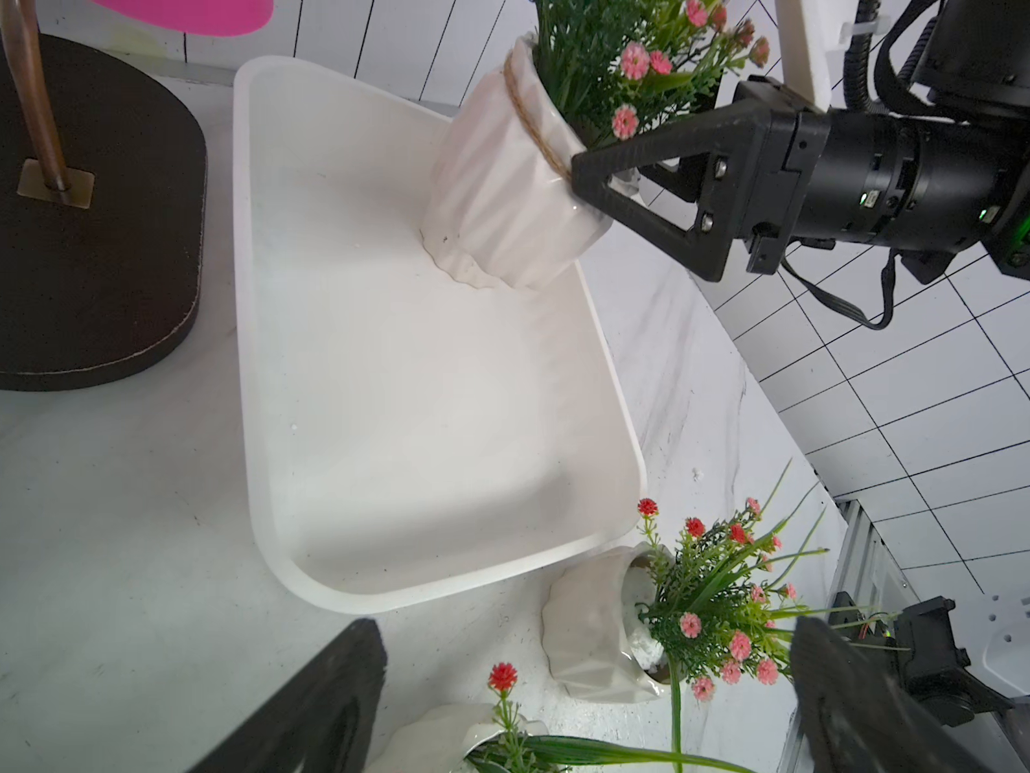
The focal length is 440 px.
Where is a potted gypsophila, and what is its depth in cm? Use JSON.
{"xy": [506, 195], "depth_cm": 20.6}
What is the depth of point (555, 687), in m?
0.305
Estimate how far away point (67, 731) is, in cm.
17.7
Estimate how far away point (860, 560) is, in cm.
63.2
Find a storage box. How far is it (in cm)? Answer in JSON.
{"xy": [250, 349], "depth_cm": 20.9}
